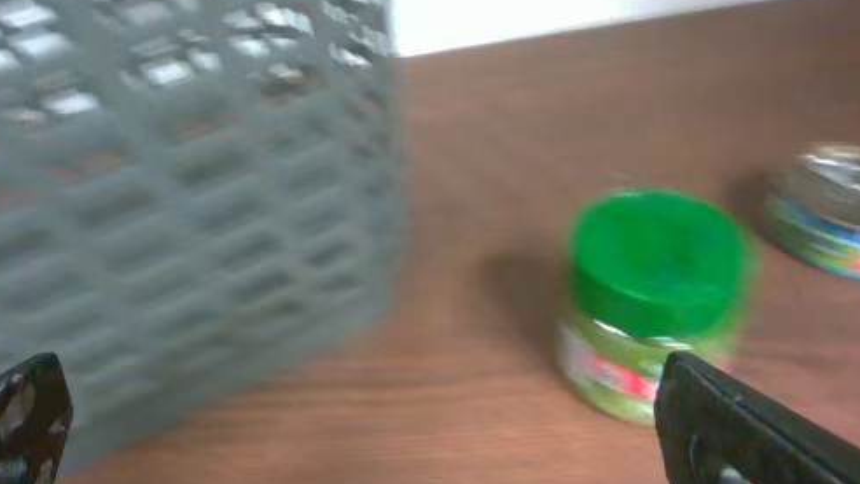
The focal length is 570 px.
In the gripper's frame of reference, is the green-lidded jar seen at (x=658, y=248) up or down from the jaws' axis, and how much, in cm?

Down: 5 cm.

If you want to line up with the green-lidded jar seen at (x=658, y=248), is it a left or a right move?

Right.

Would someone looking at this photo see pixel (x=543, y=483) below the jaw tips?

Yes.

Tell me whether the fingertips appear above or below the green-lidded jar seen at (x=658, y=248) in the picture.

Below.

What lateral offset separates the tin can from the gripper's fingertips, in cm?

Right: 25 cm.

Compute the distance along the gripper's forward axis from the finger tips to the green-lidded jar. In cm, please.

12 cm.

